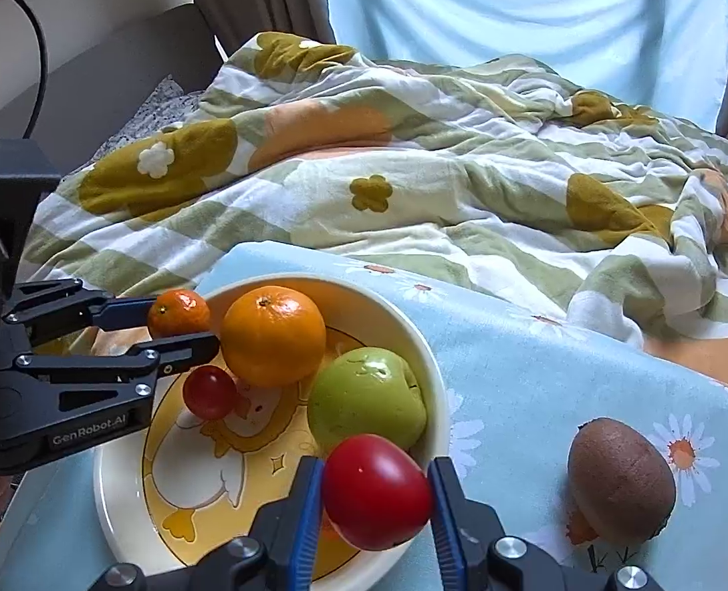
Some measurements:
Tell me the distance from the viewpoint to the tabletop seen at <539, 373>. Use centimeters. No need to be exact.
Maybe 22 cm.

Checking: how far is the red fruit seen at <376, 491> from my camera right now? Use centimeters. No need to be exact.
Roughly 9 cm from the viewpoint.

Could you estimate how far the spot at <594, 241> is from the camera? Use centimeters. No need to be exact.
About 52 cm from the camera.

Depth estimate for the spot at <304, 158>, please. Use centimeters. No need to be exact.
Roughly 69 cm from the viewpoint.

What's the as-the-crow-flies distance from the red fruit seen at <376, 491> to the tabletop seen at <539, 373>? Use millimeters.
About 157 mm apart.

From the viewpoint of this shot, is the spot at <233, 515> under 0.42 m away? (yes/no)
Yes

